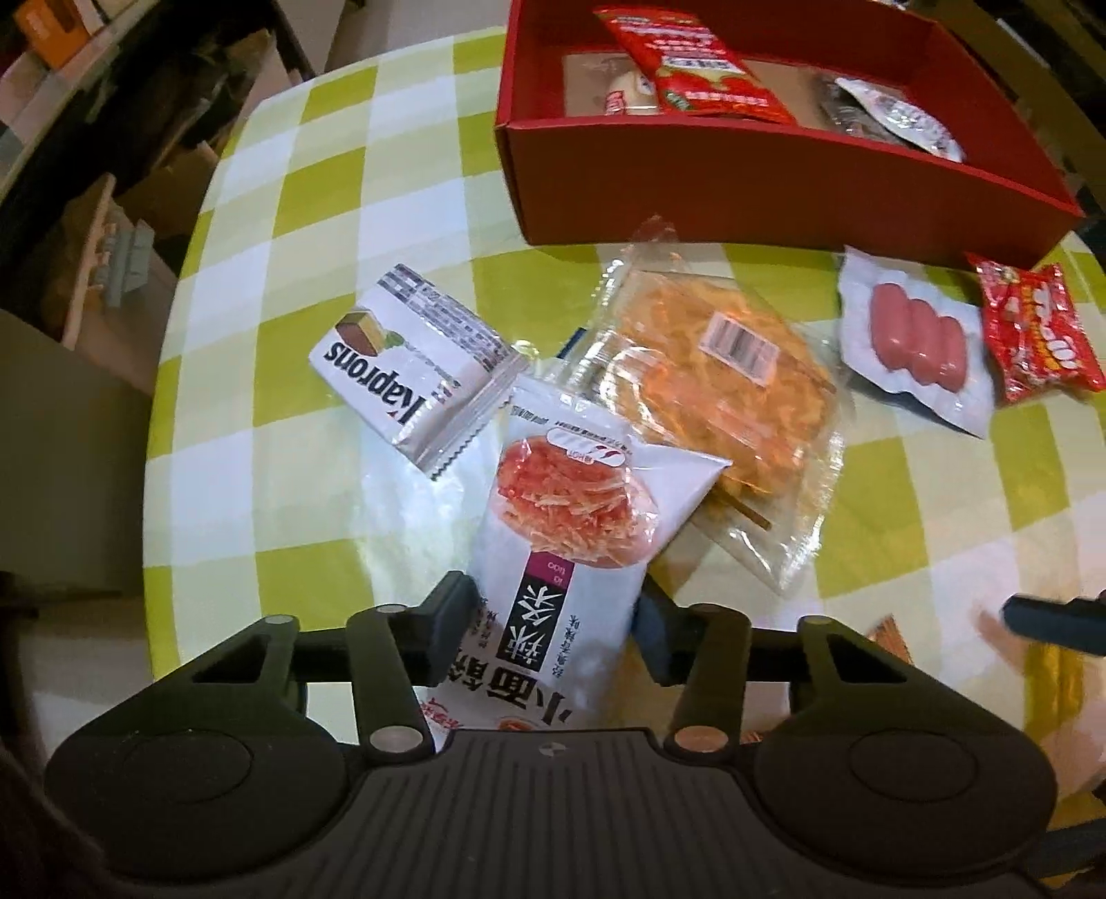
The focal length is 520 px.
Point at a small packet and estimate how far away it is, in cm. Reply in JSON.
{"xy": [408, 357], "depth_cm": 18.5}
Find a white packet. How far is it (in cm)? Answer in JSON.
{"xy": [969, 407], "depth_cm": 17.4}
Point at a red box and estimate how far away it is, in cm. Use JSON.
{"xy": [585, 179], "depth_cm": 17.0}
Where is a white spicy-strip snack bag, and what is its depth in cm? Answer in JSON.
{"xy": [585, 501], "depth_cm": 13.4}
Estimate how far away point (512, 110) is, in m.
0.149
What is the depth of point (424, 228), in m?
0.219
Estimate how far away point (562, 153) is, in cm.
15.7
